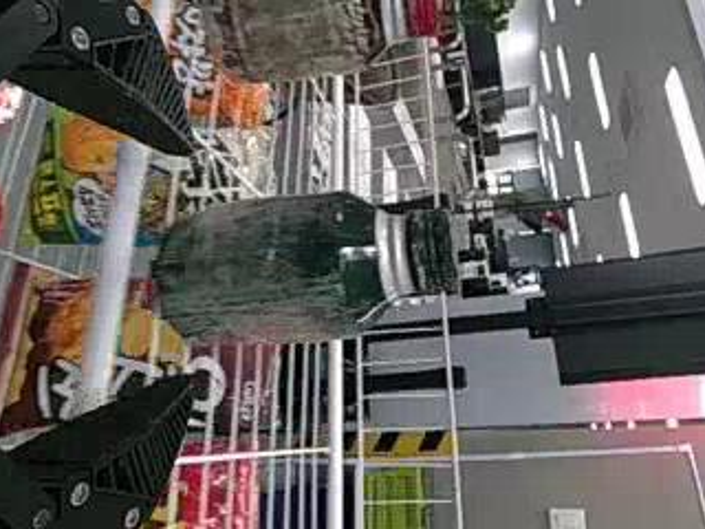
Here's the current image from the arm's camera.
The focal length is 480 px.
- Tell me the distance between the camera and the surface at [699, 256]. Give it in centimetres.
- Seen from the camera, the surface at [699, 256] lies at a depth of 118 cm.
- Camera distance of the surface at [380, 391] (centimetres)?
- The camera's distance to the surface at [380, 391] comes out to 159 cm.
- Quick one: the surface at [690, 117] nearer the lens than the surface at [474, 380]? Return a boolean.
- false
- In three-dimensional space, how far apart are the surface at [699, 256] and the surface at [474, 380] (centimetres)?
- The distance from the surface at [699, 256] to the surface at [474, 380] is 100 cm.
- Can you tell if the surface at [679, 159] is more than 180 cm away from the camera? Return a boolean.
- true
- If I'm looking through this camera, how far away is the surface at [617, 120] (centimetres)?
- The distance from the camera to the surface at [617, 120] is 531 cm.
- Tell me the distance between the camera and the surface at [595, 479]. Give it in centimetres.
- Relative to the camera, the surface at [595, 479] sits at a depth of 168 cm.
